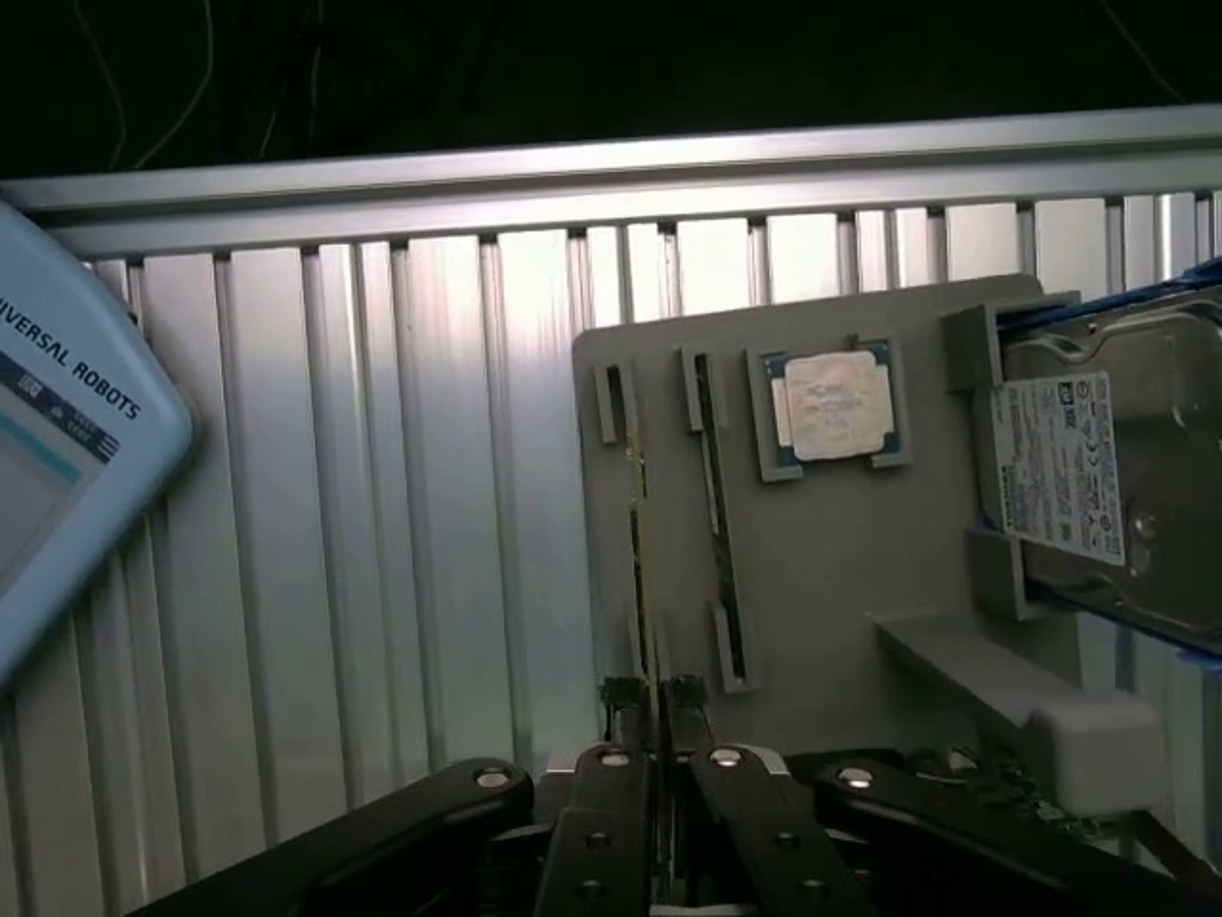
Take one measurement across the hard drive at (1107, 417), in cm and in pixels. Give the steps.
Real size ≈ 10.0 cm
Opposite edges: (1107, 308), (1107, 616)
Size in pixels = 616 − 308 = 308 px
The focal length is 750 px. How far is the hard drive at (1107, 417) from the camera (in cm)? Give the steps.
Depth = focal length × real size ÷ size in pixels = 750 × 10.0 ÷ 308 = 24.4 cm
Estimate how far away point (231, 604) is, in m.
0.339
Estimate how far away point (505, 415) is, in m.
0.336
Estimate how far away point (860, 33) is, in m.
1.111
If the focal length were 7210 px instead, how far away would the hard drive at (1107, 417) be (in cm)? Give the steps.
Depth = focal length × real size ÷ size in pixels = 7210 × 10.0 ÷ 308 = 234.1 cm
